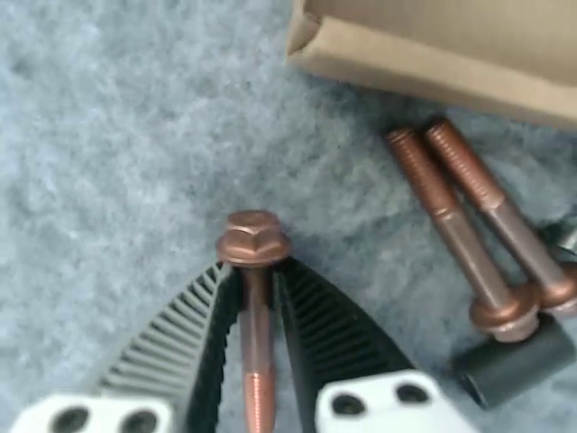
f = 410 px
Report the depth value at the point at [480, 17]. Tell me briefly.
12 cm.
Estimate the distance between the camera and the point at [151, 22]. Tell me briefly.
12 cm, roughly.
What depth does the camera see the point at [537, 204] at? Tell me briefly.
About 13 cm from the camera.
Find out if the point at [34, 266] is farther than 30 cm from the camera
No.
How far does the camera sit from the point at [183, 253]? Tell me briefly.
Looks like 13 cm.
